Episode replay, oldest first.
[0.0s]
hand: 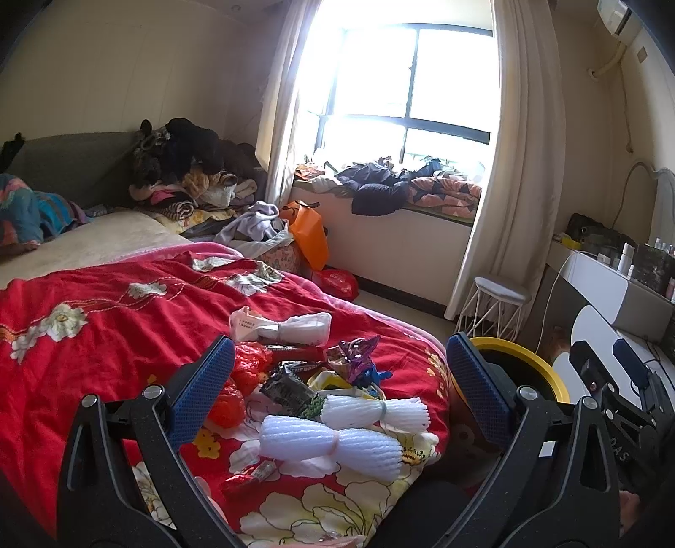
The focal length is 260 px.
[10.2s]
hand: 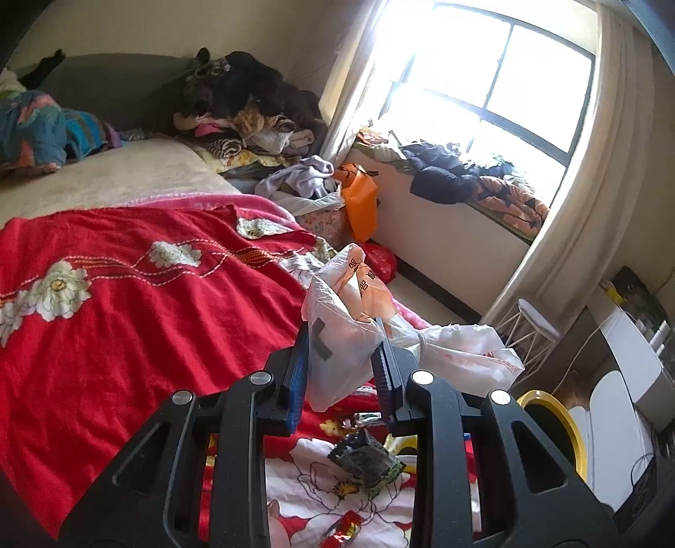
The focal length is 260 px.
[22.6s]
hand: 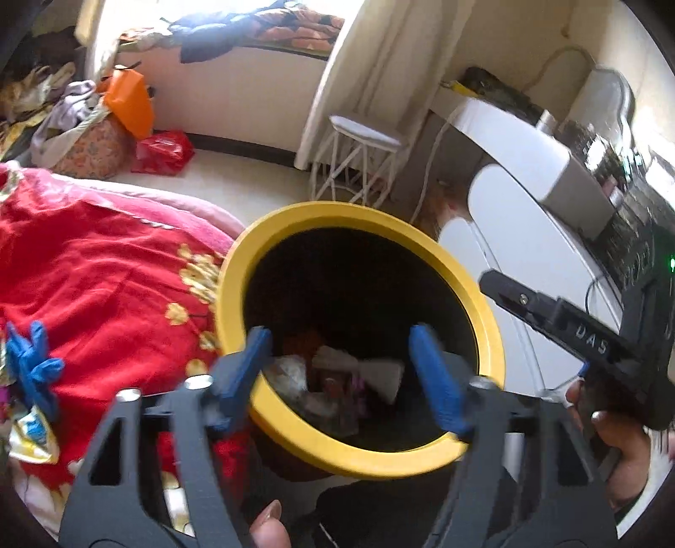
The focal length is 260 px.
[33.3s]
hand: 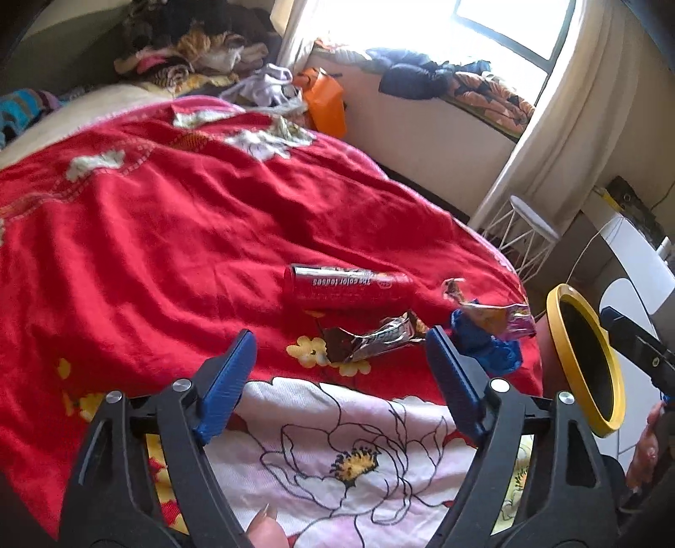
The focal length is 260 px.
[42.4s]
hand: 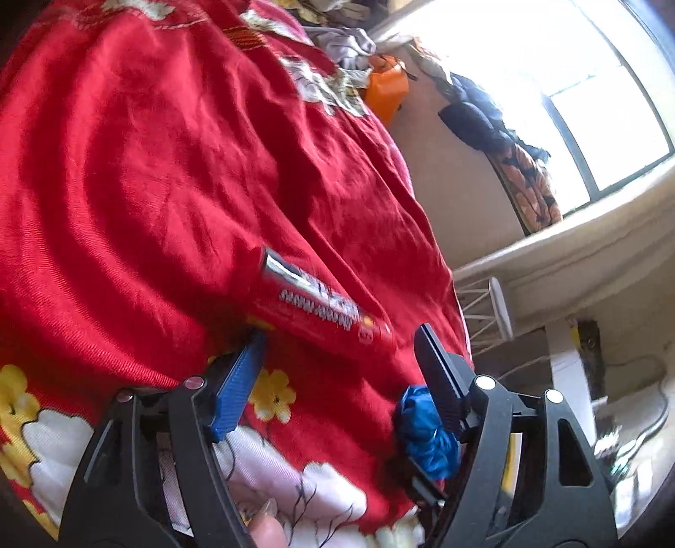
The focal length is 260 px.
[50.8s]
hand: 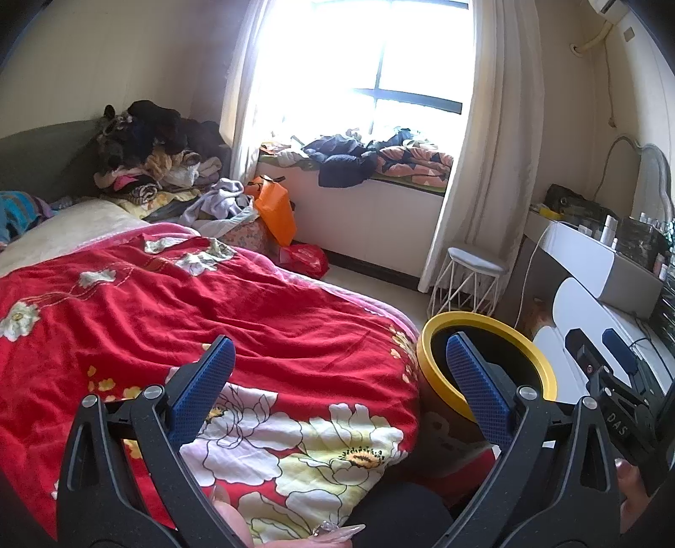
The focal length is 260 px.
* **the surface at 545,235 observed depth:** 887 millimetres.
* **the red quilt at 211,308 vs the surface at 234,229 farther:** The surface at 234,229.
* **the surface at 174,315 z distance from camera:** 336 millimetres.
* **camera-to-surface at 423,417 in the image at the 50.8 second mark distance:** 333 millimetres.
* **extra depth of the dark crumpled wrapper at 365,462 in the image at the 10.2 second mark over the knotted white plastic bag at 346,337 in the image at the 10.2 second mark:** 99 millimetres.
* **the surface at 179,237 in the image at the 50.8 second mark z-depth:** 630 millimetres.
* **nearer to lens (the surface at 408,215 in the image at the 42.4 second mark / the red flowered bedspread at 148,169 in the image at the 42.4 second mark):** The red flowered bedspread at 148,169 in the image at the 42.4 second mark.
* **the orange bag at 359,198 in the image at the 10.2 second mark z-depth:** 1490 millimetres.
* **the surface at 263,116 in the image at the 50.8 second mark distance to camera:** 1693 millimetres.
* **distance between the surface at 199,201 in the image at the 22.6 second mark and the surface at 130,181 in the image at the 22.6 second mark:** 1143 millimetres.
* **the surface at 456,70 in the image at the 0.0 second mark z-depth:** 1717 millimetres.
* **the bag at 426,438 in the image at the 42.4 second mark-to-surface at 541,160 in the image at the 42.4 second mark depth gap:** 882 millimetres.
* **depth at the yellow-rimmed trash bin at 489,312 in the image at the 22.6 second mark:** 250 millimetres.
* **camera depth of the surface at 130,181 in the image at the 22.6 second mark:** 931 millimetres.
